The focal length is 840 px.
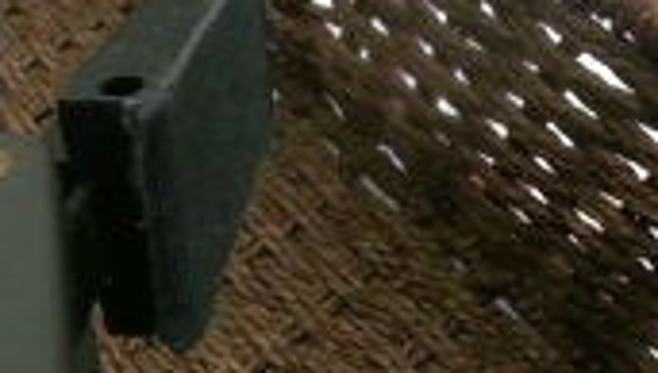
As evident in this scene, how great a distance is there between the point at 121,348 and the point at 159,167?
0.510 ft

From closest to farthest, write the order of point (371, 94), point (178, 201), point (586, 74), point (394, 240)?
1. point (178, 201)
2. point (586, 74)
3. point (371, 94)
4. point (394, 240)

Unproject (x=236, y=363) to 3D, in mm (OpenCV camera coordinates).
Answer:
(-22, 44, 223)

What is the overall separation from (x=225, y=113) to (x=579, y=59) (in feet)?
0.270

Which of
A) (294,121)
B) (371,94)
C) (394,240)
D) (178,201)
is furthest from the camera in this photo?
(294,121)

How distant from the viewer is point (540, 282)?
0.211m

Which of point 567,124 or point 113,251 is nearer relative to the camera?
point 113,251

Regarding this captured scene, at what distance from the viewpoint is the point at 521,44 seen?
16.3 centimetres

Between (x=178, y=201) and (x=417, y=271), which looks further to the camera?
(x=417, y=271)

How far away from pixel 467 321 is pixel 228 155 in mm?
142

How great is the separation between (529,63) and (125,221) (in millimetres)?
105

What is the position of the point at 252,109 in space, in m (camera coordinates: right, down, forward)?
(-0.009, -0.010, 0.106)

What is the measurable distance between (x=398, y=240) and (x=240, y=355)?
0.052 m

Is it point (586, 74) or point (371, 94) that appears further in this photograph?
point (371, 94)

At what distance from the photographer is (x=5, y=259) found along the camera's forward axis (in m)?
0.069

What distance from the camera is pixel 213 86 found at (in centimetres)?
9.3

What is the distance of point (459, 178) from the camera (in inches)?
8.23

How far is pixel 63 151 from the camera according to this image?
0.274 feet

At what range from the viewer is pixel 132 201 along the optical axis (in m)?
0.082

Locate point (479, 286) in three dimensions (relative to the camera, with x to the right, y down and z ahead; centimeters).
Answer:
(4.2, 2.7, 23.1)

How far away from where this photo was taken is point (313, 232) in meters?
0.241

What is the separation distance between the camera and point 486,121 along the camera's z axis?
0.609 feet

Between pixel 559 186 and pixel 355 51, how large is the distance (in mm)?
66
